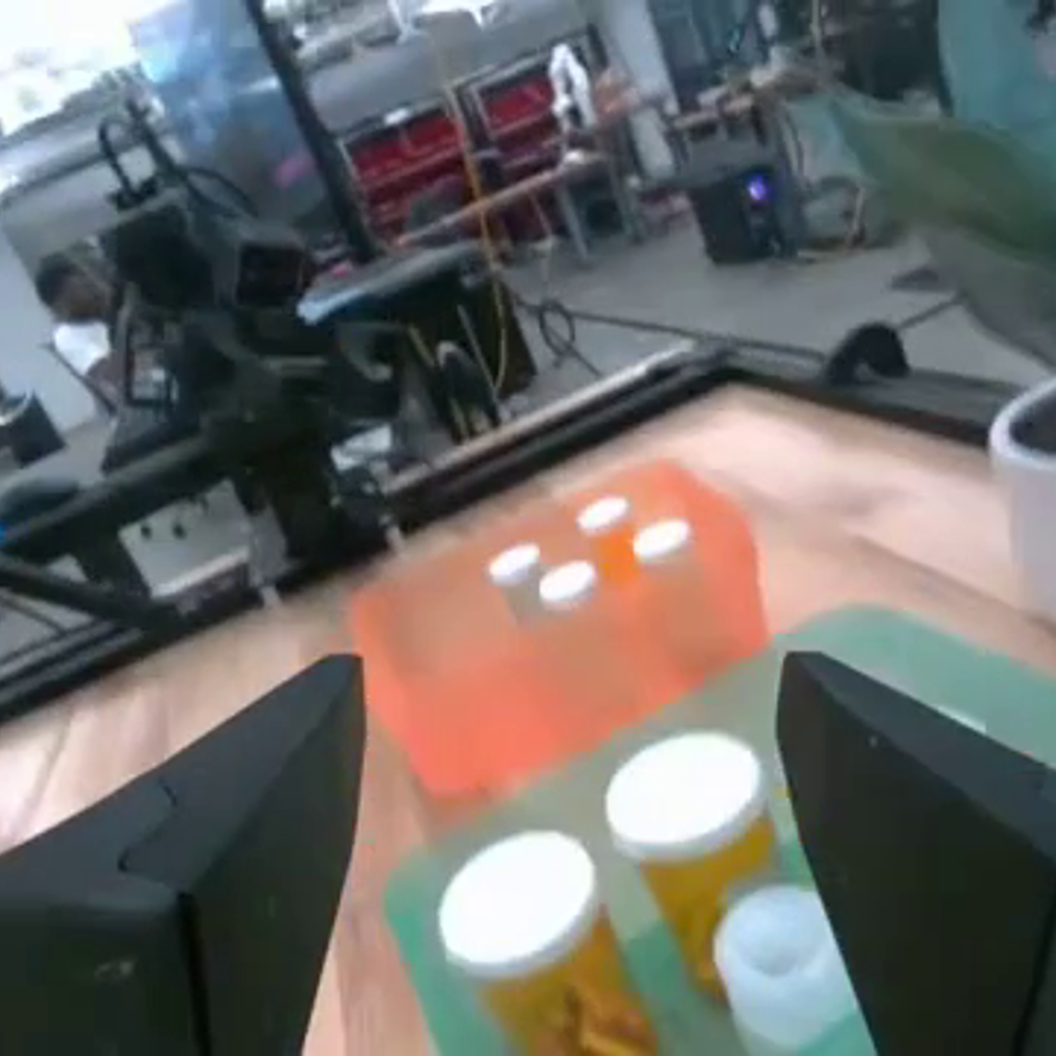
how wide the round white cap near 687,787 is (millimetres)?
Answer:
44mm.
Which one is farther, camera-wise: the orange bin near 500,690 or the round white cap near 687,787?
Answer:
The orange bin.
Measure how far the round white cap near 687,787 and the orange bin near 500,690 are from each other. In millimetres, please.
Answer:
150mm.
